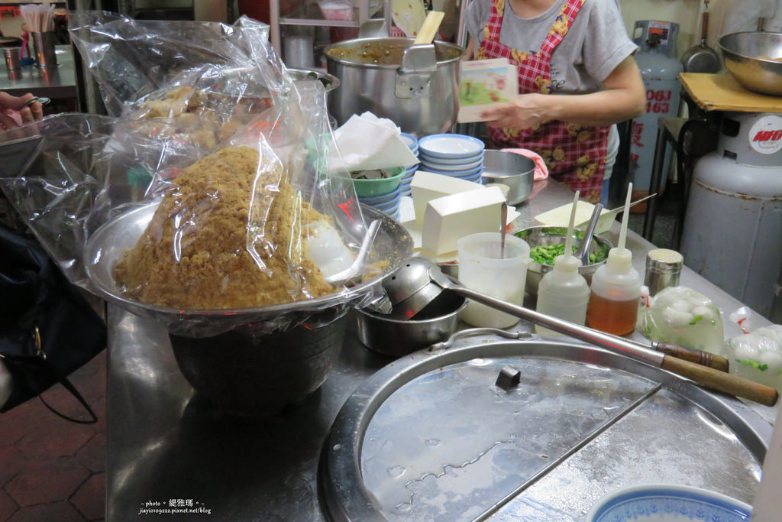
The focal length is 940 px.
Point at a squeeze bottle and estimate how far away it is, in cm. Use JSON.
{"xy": [616, 288], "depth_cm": 134.0}
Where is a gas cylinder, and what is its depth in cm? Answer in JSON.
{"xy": [657, 95], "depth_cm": 366.6}
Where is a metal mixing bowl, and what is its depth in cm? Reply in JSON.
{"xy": [247, 334], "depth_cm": 107.7}
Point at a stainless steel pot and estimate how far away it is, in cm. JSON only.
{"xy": [395, 83], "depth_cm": 179.7}
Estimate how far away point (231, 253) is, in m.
1.09
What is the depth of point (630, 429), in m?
1.17
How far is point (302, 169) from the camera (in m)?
1.26
